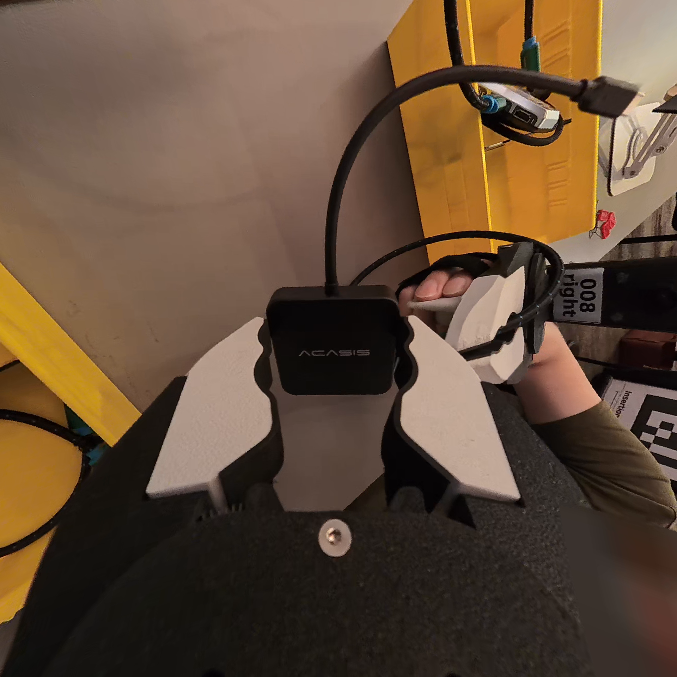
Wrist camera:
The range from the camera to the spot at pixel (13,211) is 0.195 metres.
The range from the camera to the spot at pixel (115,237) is 0.225 metres.
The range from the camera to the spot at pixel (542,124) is 0.254 metres.
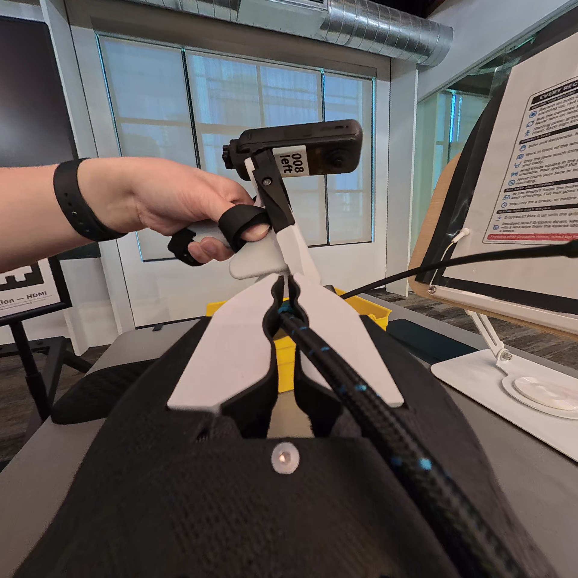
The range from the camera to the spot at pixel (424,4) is 2.670 metres.
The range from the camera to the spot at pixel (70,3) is 2.008 metres.
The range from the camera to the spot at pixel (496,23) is 2.112 metres.
